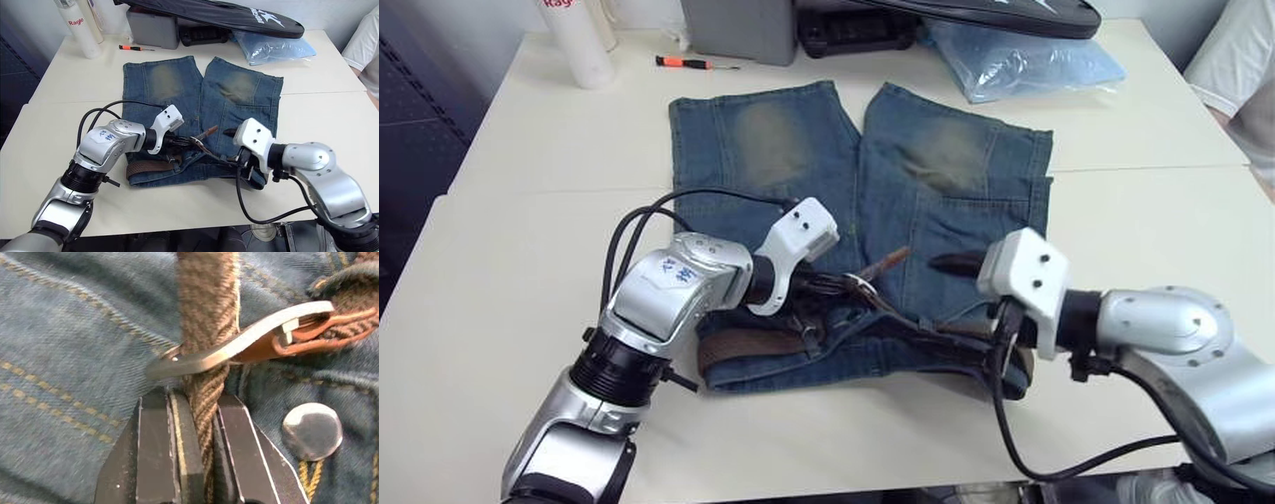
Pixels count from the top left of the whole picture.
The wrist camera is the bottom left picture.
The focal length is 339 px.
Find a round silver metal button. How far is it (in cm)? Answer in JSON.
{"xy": [312, 430], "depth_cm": 9.3}
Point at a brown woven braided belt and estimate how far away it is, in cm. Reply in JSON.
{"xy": [207, 322], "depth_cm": 7.1}
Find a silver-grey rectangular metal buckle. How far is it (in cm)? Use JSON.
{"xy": [242, 343], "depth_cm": 7.0}
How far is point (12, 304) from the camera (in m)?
0.10
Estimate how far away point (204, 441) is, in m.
0.07
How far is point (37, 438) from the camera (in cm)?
9.1
